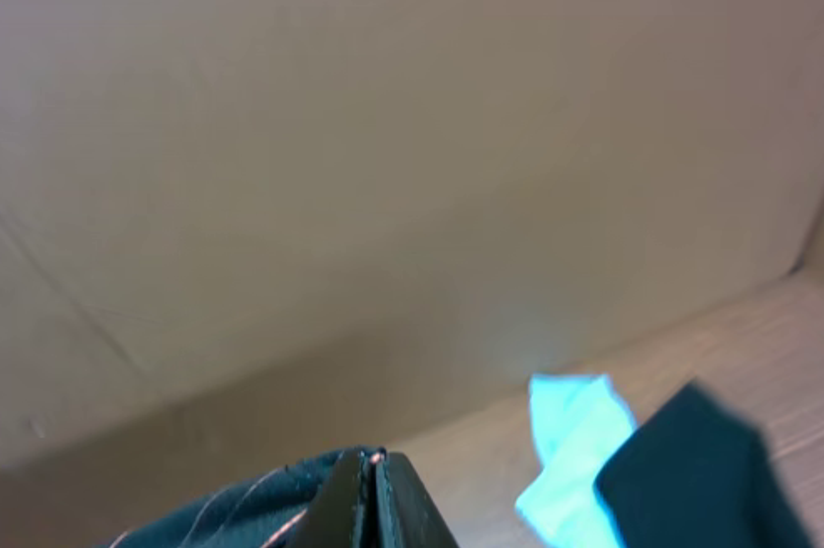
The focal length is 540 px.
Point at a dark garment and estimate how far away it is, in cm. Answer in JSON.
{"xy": [689, 490], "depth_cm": 48.4}
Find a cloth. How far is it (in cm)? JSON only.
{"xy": [582, 416], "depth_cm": 56.6}
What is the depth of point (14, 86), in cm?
27.9
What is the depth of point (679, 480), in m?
0.491
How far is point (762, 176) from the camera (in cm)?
49.7
